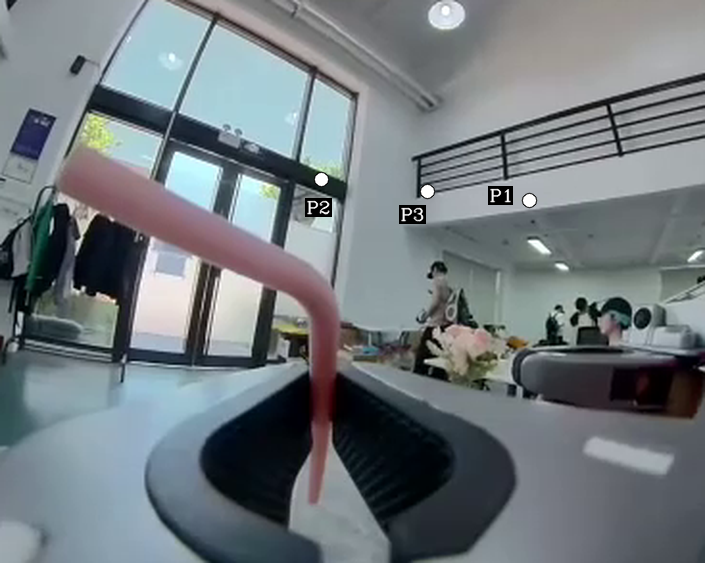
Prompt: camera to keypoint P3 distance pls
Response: 4.64m

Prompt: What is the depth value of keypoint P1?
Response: 3.39m

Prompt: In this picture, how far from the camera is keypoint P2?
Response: 3.86m

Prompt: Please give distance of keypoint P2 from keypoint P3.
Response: 1.87m

